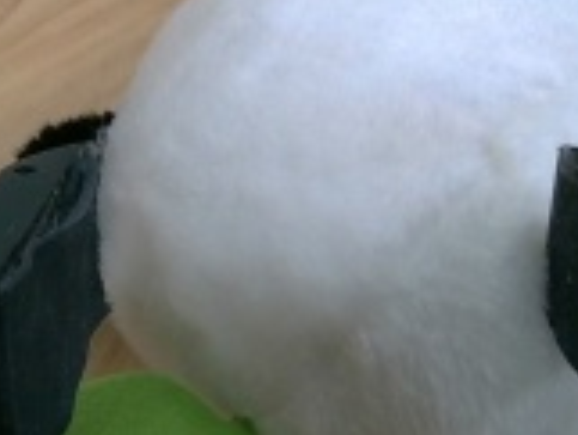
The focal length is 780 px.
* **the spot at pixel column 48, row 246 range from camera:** 83 millimetres.
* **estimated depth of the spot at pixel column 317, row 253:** 126 millimetres.
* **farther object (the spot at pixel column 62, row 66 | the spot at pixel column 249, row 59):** The spot at pixel column 62, row 66.
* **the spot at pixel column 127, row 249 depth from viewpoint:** 141 millimetres.
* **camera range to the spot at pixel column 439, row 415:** 123 millimetres.
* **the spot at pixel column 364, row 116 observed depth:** 131 millimetres.
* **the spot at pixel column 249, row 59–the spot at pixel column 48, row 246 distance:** 69 millimetres.
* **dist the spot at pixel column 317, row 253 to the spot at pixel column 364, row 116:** 25 millimetres.
